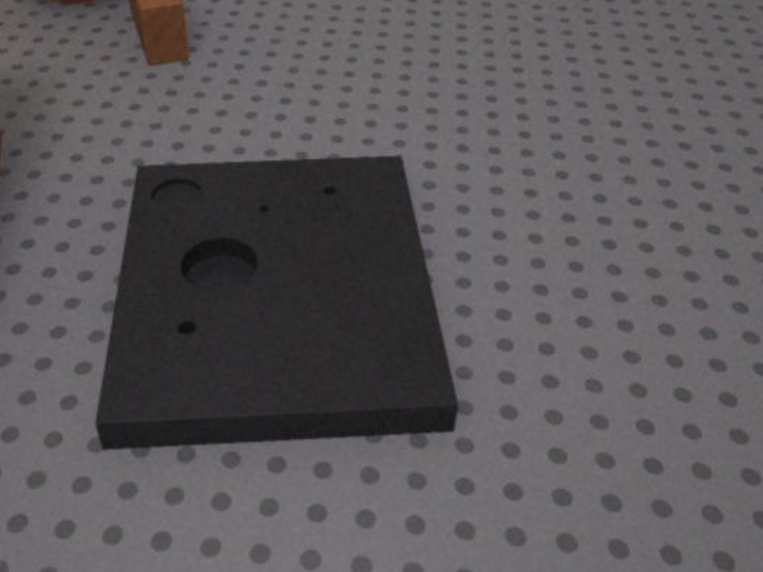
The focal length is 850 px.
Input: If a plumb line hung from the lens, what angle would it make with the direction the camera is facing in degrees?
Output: 44 deg
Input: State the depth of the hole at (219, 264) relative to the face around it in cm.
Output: 1.0 cm
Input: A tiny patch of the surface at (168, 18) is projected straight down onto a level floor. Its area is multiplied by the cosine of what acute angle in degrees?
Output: 90 deg
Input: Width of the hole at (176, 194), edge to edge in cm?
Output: 2.2 cm
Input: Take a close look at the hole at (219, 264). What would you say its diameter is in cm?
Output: 3.1 cm
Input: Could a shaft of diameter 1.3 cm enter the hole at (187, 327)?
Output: No
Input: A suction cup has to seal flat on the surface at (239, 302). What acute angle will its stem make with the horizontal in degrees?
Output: 90 deg
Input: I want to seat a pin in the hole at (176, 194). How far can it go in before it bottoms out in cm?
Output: 0.3 cm
